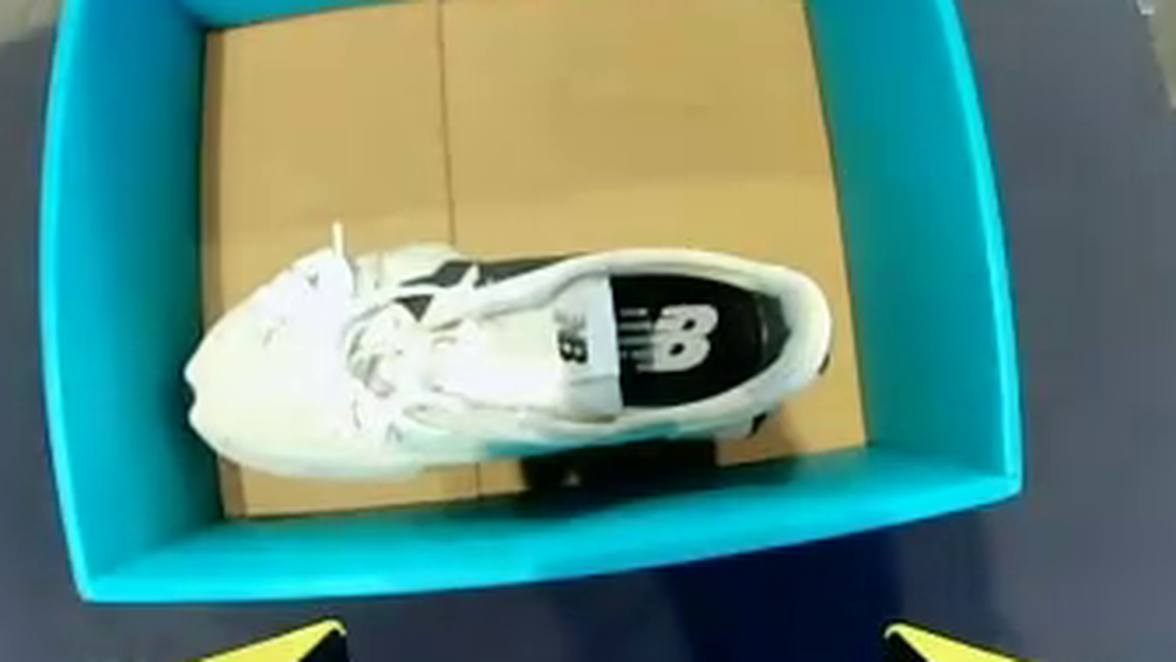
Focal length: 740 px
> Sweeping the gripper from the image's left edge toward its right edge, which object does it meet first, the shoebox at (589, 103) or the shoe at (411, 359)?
The shoe.
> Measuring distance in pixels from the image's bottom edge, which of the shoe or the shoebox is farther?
The shoebox.
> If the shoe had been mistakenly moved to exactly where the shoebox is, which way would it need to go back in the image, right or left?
Left.
